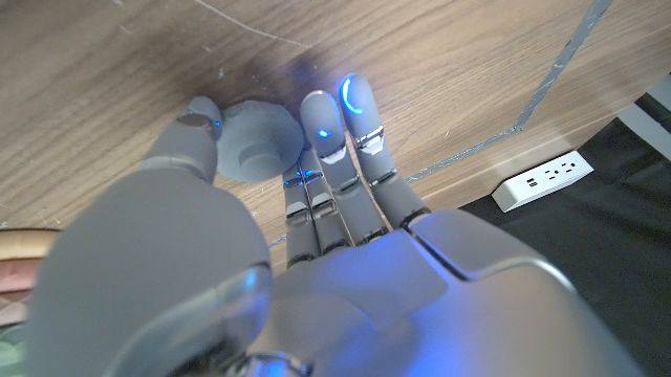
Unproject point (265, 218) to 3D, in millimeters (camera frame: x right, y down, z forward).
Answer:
(-71, 25, 258)

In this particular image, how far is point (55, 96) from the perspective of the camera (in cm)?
10.3

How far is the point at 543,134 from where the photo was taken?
33.0 cm

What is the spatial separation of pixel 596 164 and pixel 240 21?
642 millimetres

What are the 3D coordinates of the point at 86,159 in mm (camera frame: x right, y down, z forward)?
(-137, -18, 131)

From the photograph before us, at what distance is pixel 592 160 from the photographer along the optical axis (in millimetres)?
445

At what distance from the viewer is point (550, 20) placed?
0.162m

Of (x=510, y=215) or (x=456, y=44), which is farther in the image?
(x=510, y=215)

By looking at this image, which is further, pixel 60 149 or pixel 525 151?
pixel 525 151

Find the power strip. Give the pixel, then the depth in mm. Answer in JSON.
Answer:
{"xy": [541, 179], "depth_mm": 438}

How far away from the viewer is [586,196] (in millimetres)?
454

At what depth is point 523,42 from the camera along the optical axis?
0.559 feet

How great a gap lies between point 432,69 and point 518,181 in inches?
15.89

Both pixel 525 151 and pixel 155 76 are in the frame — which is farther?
pixel 525 151

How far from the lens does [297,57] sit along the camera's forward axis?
0.124 metres

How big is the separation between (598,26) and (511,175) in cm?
30.7

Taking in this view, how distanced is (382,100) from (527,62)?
12.9 centimetres

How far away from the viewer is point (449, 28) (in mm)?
141
